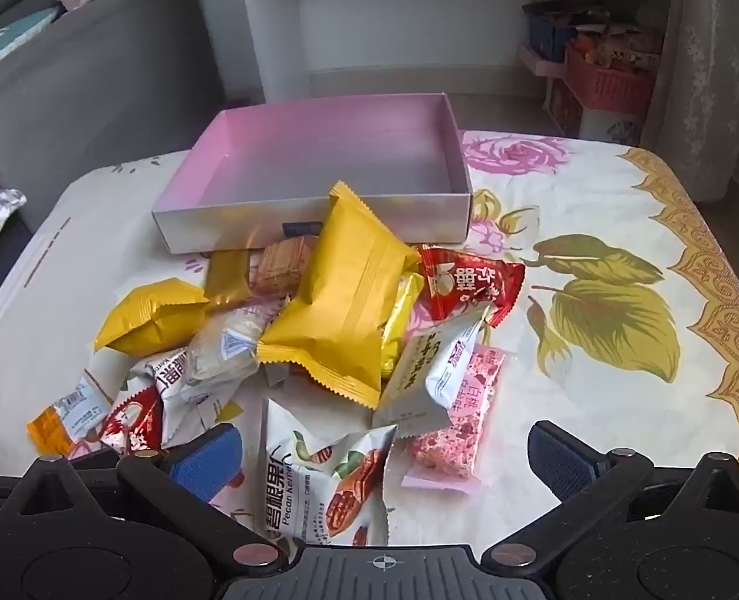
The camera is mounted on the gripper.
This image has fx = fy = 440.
As far as I can tell, the surface at x=278, y=46 is 0.864 meters from the camera.
The distance from the camera to the surface at x=490, y=559 is 0.054 meters.
Looking at the surface at x=736, y=200 and the surface at x=411, y=320, the one further back is the surface at x=736, y=200.
